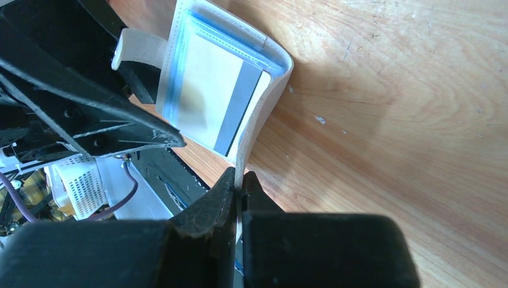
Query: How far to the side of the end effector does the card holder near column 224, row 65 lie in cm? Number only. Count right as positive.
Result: -1.0
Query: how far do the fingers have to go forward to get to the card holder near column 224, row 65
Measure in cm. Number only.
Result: 5.0
